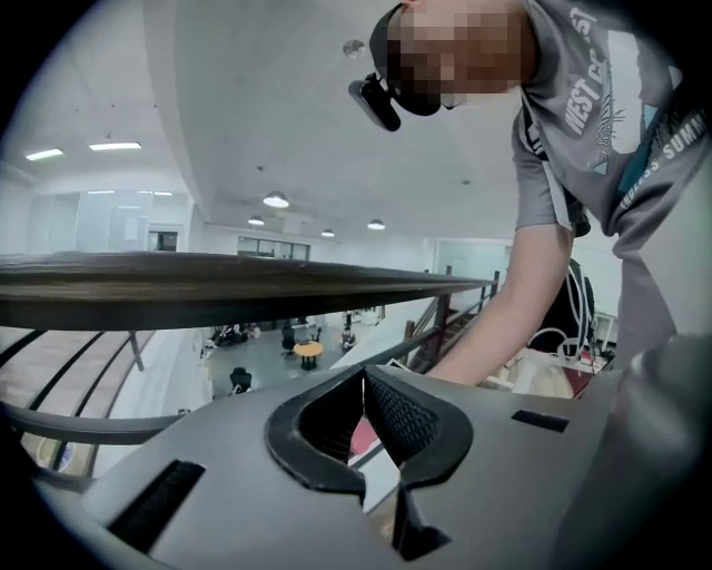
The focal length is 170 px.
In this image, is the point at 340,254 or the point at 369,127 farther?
the point at 340,254

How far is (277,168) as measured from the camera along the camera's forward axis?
12.890 feet

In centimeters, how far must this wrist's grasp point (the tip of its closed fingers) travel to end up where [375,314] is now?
1179.3

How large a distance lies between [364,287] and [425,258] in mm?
6305

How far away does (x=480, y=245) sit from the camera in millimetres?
5563

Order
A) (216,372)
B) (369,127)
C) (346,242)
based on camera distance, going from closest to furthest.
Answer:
1. (369,127)
2. (216,372)
3. (346,242)

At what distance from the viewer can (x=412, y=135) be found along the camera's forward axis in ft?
8.656

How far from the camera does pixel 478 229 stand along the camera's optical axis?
4.416m

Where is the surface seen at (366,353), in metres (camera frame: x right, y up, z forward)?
(0.090, -1.235, 2.867)

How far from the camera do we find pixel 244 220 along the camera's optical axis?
615.3cm

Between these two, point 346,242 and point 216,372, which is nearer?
point 216,372

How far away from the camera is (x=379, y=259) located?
7.195 meters

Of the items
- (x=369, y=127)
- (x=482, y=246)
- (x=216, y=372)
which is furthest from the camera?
(x=482, y=246)

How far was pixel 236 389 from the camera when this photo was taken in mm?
2991

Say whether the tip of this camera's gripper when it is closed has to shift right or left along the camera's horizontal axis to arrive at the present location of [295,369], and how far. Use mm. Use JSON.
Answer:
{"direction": "left", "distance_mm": 2371}

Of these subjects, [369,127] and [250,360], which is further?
[250,360]

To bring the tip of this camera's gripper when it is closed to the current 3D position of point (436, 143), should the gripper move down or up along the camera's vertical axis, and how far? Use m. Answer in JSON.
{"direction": "up", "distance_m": 2.969}

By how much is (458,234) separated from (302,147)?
5084mm

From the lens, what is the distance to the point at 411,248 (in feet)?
20.749

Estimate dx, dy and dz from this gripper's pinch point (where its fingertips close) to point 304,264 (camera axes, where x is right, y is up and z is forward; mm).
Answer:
(-92, 82, 129)

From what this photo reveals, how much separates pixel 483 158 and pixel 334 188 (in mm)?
4384

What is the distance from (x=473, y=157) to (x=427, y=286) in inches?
169.57

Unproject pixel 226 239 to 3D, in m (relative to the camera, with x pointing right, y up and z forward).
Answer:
(-5.753, 1.886, 5.935)

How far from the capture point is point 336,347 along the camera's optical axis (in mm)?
7479

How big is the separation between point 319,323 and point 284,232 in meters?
5.819

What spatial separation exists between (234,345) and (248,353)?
3.199 ft

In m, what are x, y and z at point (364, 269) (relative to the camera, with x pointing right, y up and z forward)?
(0.005, 0.027, 0.320)
